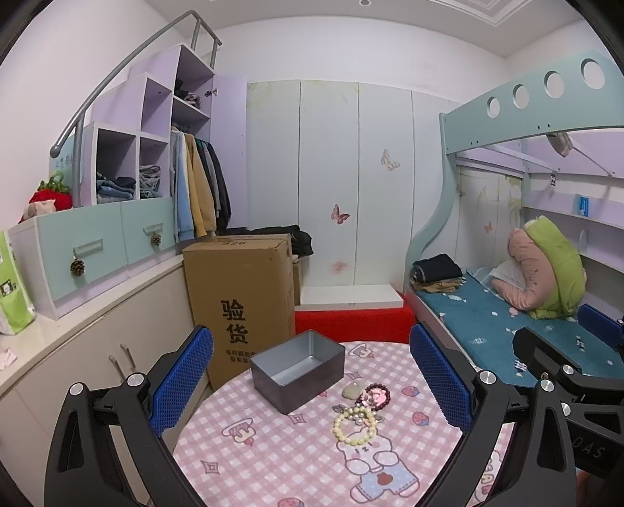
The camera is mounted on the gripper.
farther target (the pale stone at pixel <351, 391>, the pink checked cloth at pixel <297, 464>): The pale stone
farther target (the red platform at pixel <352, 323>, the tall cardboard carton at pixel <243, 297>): The red platform
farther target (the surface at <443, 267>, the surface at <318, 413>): The surface at <443, 267>
